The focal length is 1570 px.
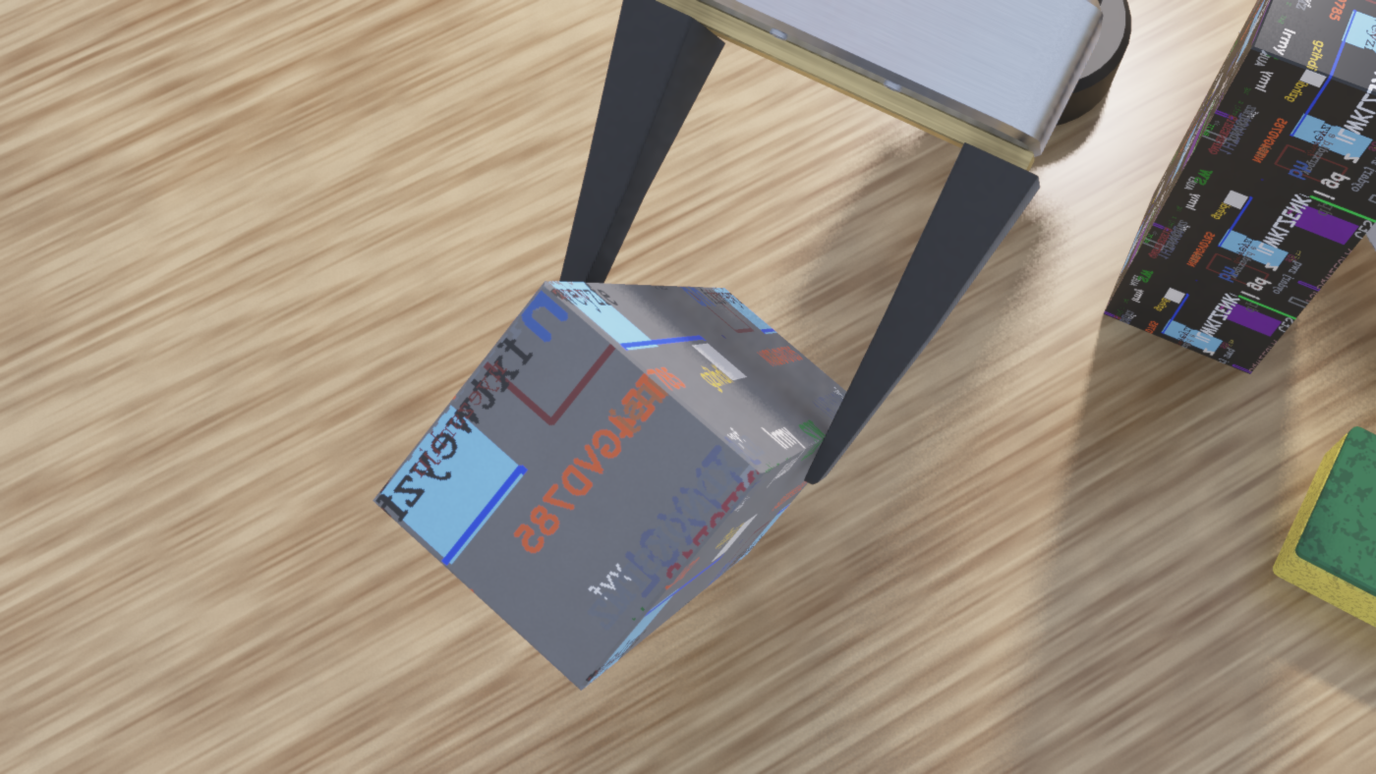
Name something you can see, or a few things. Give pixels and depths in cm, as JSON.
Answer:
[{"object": "box", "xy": [612, 462], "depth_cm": 35.8}]

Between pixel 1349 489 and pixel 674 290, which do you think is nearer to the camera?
pixel 674 290

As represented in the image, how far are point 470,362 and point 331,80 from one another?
0.17 m

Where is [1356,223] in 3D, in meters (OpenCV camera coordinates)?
(0.250, -0.061, 0.587)

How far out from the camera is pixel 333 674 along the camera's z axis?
661 mm

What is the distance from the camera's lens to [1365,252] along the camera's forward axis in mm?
738

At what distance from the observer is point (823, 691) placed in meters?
0.66

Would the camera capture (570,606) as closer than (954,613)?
Yes

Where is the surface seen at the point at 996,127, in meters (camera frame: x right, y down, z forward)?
(0.080, -0.067, 0.406)

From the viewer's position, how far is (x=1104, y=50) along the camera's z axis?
0.74 metres

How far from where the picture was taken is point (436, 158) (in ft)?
2.49

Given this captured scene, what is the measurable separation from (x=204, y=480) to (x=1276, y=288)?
46.5cm

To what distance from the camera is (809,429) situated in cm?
43.4

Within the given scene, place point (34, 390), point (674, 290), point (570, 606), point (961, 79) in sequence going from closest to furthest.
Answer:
point (570, 606) → point (961, 79) → point (674, 290) → point (34, 390)

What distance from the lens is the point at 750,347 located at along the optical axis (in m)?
0.48

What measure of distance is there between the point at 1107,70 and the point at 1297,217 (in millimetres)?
166

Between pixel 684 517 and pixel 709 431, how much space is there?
0.80 inches

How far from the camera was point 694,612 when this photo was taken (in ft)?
2.20
